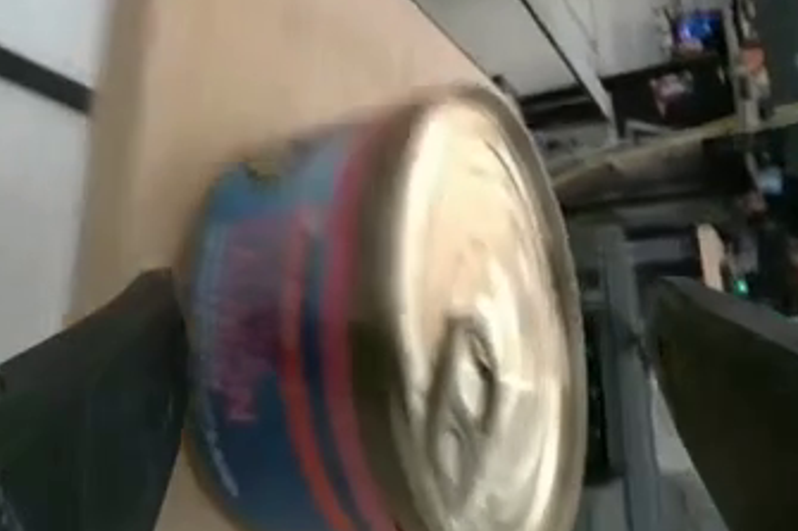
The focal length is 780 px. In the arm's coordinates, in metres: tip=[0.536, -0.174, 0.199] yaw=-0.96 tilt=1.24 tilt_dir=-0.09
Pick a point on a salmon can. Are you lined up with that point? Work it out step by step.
Salmon can: at (387, 346)
Where the gripper would land, going straight down: (427, 309)
Offset right in the image ≈ -0.005 m
Offset up in the image ≈ -0.006 m
Image right, in the arm's axes = (cos(yaw), sin(yaw)) = (cos(-0.96), sin(-0.96)) = (0.574, -0.819)
Image up, in the arm's axes = (-sin(yaw), cos(yaw)) = (0.819, 0.574)
Move = offset right * image right + offset up * image up = -0.005 * (0.574, -0.819) + (-0.006) * (0.819, 0.574) = (-0.008, 0.001) m
New position = tip + move = (0.536, -0.174) + (-0.008, 0.001) = (0.528, -0.173) m
Distance to move = sqrt((-0.008)^2 + 0.001^2) = 0.008 m
Lined up (within 0.02 m)? 0.008 < 0.02, so yes
